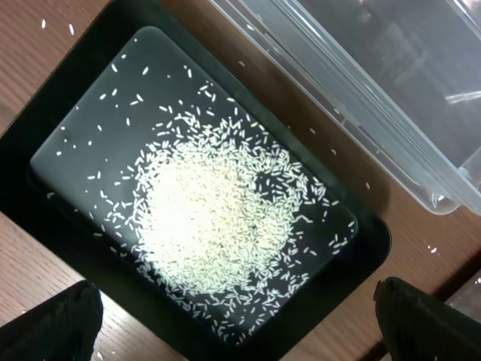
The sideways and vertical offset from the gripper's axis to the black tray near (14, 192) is 18 cm to the left and 5 cm down.
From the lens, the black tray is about 26 cm away.
